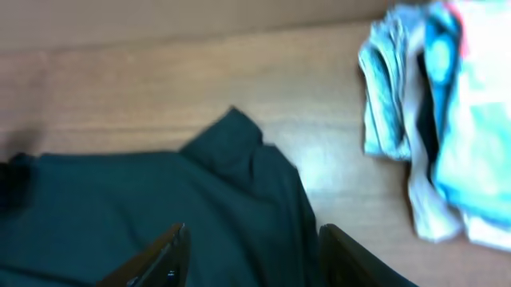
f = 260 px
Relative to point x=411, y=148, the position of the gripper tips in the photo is lower.
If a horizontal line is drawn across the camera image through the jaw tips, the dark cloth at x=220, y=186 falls above it.
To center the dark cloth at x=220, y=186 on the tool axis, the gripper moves 0.047 m to the left and 0.138 m down.
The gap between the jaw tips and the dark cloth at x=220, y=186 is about 0.276 m.
